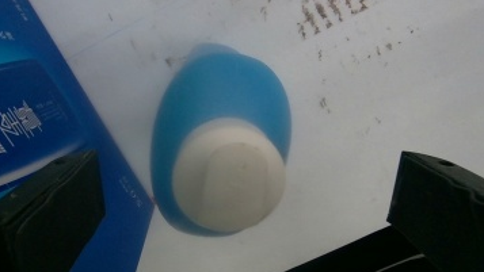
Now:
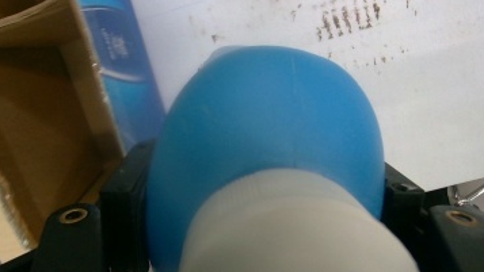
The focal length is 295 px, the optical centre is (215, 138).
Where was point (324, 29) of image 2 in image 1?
[307, 22]
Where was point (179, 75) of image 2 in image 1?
[135, 116]
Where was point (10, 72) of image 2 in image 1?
out of view
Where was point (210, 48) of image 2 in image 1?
[167, 75]
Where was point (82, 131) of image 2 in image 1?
hidden
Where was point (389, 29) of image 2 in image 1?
[390, 6]
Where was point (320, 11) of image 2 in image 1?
[298, 1]
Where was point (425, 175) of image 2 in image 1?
hidden
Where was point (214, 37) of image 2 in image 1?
[169, 60]
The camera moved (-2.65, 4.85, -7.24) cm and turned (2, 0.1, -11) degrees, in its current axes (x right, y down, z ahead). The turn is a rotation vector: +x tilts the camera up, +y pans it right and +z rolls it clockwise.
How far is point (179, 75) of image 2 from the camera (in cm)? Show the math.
In image 1: (135, 116)
Lens distortion: small
Without the rotation = (135, 116) rotated by (-2, -0.1, 11) degrees = (139, 111)
Disparity in x = 139 - 179 = -40 px
Pixels from centre = 139 - 215 = -76 px
Depth = (focal length * move right - pixels from centre * move ahead) / disparity = (295 * (-2.65) - (-76) * (-7.24)) / (-40) = (-781.75 - 550.24) / (-40) = -1331.99 / (-40) = 33.3 cm
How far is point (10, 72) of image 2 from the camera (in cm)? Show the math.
In image 1: out of view, so can't triangulate
Depth ~ 24.0 cm
